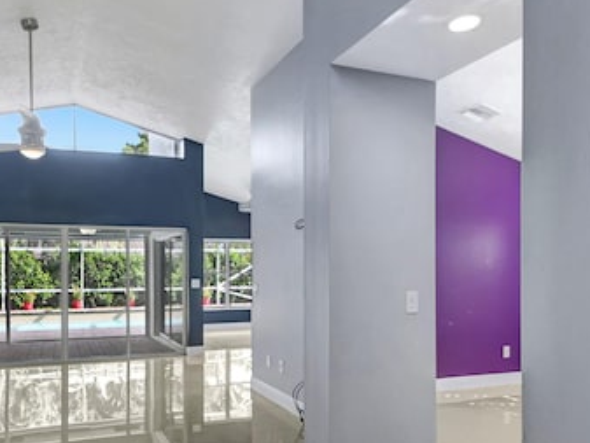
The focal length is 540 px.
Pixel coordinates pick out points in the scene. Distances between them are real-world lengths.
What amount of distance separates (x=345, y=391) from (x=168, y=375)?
3.87 meters

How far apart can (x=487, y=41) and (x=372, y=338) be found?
69.3 inches

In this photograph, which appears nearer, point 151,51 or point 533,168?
point 533,168

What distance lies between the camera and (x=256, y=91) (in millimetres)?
6084

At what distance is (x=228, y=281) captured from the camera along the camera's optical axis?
10980 mm

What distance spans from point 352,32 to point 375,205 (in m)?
1.00

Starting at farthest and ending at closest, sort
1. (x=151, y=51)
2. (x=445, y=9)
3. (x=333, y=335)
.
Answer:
(x=151, y=51) > (x=333, y=335) > (x=445, y=9)

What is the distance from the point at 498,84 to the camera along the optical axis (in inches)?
195

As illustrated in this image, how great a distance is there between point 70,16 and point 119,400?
3.76 meters

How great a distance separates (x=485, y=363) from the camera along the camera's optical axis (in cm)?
621

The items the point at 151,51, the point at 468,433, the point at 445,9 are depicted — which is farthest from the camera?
the point at 151,51

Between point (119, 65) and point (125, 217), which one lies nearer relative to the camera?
point (119, 65)

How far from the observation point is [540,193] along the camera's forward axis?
177 cm

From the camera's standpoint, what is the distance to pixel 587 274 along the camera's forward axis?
1.60 metres

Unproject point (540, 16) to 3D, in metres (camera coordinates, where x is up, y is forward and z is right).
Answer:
(0.65, 1.80, 0.77)

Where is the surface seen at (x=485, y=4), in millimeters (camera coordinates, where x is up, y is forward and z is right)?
(974, 2539, 848)

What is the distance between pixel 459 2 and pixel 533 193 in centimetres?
115

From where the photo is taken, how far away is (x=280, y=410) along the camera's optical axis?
5045 mm

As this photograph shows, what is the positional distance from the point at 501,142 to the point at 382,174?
3365 mm

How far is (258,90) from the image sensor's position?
6035 millimetres

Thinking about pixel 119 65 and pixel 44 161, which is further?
pixel 44 161

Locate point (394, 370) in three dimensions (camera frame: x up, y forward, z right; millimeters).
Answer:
(-911, 3309, 596)

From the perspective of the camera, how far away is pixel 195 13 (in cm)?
463
